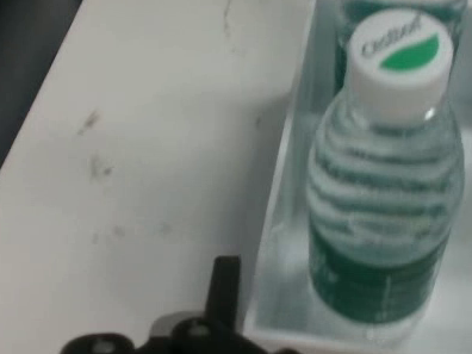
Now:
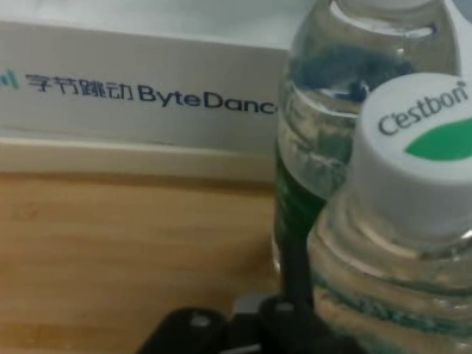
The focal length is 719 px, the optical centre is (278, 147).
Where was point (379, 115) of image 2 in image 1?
moved
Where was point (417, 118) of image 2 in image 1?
moved
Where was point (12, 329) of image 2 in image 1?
out of view
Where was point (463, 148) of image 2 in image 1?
moved
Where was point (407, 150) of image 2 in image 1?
moved
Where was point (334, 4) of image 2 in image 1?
out of view
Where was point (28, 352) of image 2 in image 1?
out of view
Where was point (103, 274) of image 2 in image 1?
out of view
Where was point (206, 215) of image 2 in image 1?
out of view
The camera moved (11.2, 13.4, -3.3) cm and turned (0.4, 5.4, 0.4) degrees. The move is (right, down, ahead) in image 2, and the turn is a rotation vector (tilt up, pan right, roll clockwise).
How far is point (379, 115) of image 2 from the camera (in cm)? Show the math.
In image 1: it moved, so can't triangulate
Estimated depth ≈ 15.0 cm
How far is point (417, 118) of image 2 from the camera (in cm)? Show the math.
In image 1: it moved, so can't triangulate
Estimated depth ≈ 14.9 cm
